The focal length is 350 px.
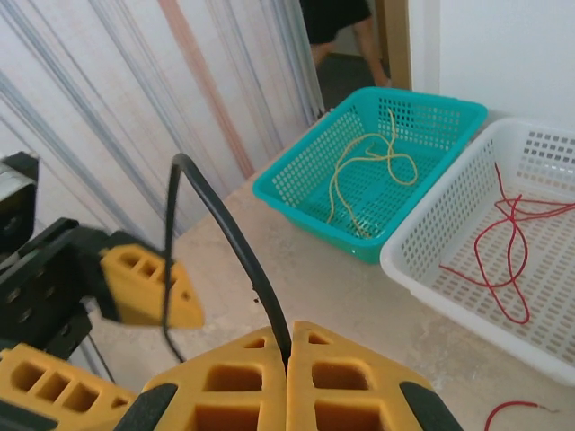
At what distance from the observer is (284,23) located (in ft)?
2.567

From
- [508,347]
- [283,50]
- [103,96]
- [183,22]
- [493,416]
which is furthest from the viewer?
[283,50]

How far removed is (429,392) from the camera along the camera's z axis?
6.1 cm

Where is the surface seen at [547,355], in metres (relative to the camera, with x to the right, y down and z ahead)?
(0.239, 0.129, 0.320)

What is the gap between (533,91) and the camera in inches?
24.05

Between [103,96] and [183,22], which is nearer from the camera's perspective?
[103,96]

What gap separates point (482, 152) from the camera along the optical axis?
1.743ft

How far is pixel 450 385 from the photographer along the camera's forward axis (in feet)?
1.371

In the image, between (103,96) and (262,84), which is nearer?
(103,96)

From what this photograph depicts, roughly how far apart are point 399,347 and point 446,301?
120mm

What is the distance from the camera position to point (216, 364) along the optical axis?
0.234 ft

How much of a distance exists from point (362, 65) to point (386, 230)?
8.339 ft

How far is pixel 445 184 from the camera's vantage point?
49.4cm

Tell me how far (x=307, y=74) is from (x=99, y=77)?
1.558 feet

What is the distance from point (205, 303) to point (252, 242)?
0.461 feet

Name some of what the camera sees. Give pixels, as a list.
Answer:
- black cable (243, 256)

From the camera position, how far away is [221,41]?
71.5 cm

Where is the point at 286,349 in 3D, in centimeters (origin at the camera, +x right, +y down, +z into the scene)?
(0.0, 3.0, 7.7)
